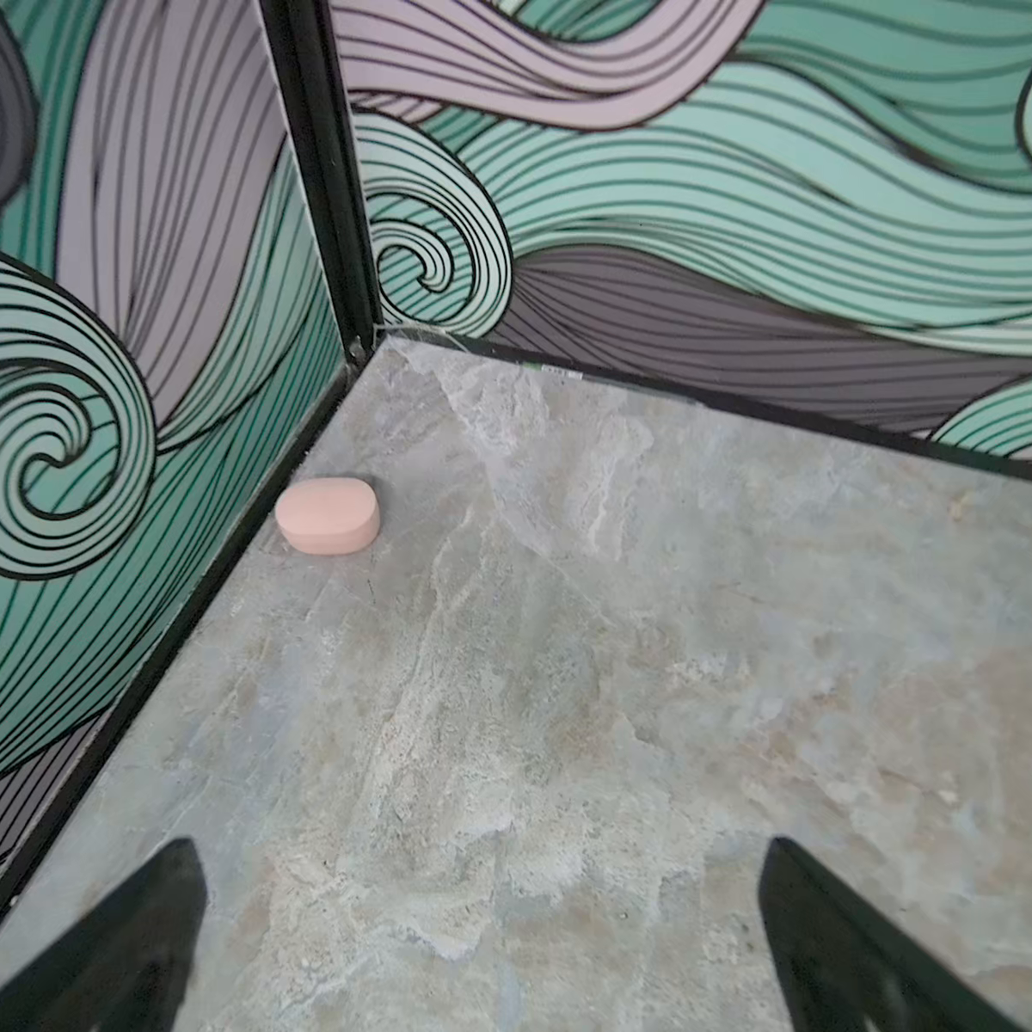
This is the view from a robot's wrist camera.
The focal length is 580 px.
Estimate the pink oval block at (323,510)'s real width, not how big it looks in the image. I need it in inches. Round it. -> 2 in.
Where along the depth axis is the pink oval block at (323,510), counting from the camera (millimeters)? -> 338 mm.
